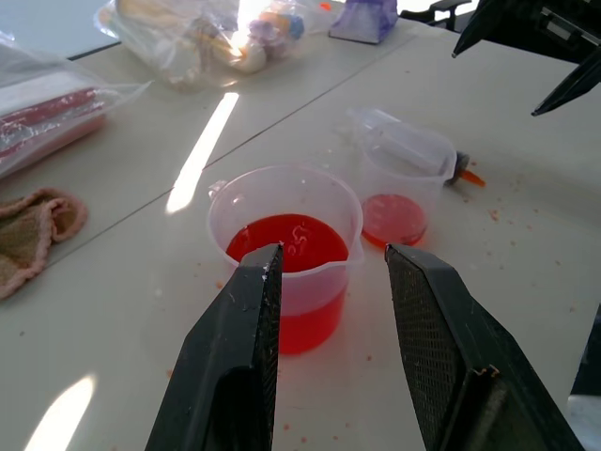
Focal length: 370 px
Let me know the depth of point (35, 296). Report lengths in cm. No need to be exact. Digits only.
30
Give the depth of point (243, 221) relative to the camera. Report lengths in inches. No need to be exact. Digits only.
10
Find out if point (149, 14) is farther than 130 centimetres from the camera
no
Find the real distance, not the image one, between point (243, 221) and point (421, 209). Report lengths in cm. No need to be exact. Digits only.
16
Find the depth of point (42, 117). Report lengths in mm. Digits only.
394
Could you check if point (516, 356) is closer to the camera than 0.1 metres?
yes
